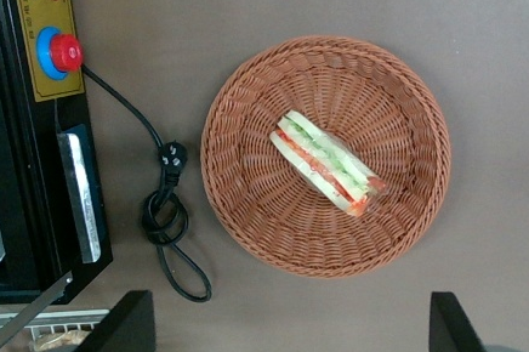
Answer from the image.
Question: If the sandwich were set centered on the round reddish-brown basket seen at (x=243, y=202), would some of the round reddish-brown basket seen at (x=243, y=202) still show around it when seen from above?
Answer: Yes

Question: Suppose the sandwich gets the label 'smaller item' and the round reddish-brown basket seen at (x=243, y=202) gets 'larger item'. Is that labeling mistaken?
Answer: No

